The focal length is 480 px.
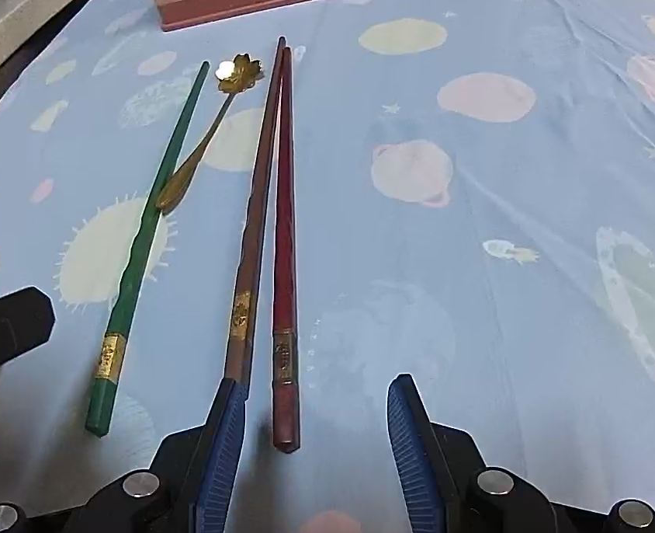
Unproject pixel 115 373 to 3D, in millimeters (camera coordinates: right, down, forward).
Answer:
(-79, 40, 164)

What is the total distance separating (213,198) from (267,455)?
11.9cm

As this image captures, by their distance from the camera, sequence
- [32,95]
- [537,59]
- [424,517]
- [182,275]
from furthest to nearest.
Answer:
[32,95], [537,59], [182,275], [424,517]

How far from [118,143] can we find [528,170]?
0.221 m

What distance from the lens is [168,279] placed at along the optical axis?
188 mm

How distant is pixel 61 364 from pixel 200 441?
0.382ft

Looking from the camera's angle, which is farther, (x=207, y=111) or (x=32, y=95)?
(x=32, y=95)

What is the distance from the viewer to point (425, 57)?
0.248m

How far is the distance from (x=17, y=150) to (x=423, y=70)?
11.07 inches

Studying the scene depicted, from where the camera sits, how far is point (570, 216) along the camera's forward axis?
0.168 metres

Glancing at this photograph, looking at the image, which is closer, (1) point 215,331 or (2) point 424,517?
(2) point 424,517

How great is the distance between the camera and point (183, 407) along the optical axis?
153mm

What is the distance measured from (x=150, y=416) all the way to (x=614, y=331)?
159mm

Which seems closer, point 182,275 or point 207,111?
point 182,275

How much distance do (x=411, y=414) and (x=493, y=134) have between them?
0.480 ft

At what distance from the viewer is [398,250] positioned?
174 millimetres

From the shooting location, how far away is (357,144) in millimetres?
213

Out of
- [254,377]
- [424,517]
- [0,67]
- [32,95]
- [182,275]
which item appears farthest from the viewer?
[0,67]

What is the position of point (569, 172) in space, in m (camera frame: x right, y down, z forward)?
(0.101, -0.039, 0.180)

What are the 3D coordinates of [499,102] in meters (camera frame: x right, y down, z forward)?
(0.083, -0.079, 0.213)

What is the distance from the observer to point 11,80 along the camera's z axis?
42.6 cm

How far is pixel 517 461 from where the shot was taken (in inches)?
4.79

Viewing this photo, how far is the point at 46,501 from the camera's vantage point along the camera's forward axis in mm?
138
